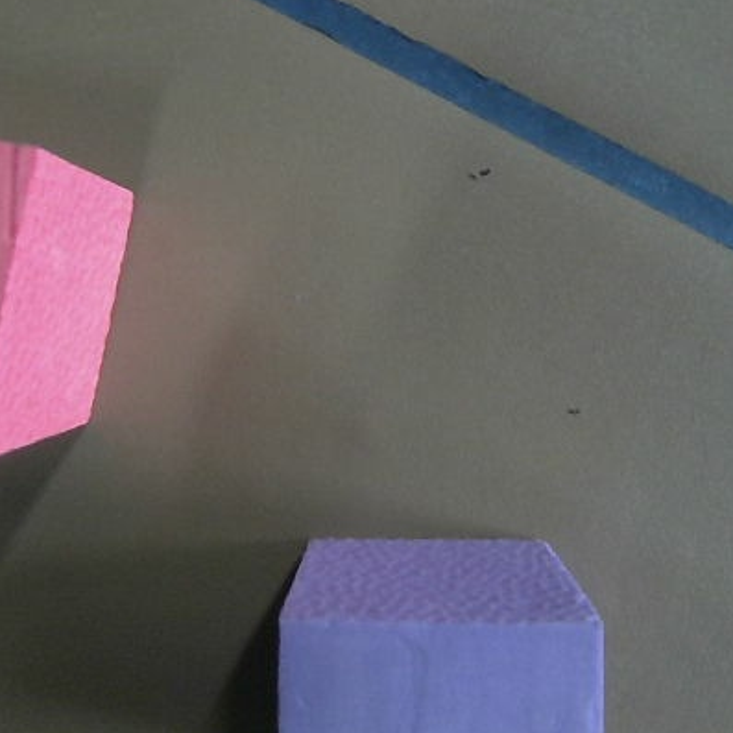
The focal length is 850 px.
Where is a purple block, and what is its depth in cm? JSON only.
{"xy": [440, 661], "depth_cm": 15.7}
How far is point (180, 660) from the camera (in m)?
0.220
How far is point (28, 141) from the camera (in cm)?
21.9
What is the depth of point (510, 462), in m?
0.218
